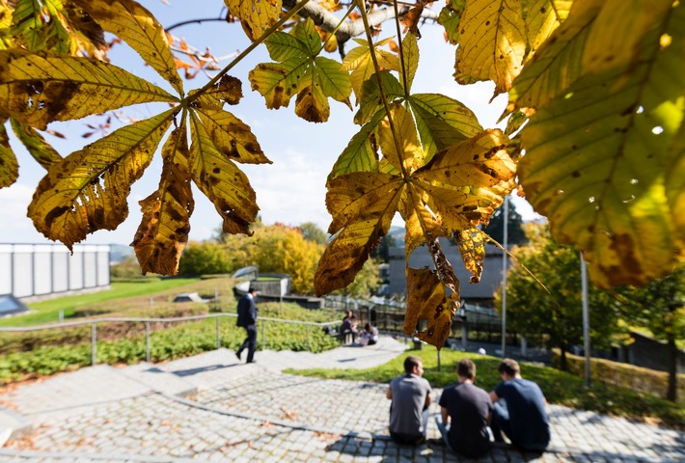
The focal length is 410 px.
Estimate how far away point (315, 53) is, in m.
1.308
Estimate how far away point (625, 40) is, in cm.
79.8
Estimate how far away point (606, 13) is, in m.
0.800
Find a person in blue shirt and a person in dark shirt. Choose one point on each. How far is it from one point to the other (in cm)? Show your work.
Person in blue shirt: pixel (519, 410), depth: about 389.0 cm
Person in dark shirt: pixel (465, 414), depth: about 379.2 cm
Offset across the image: about 54.0 cm
Depth offset = 389.0 - 379.2 = 9.8 cm
Total distance = sqrt(offset across the image^2 + depth offset^2) = sqrt(54.0^2 + 9.8^2) = 54.9 cm
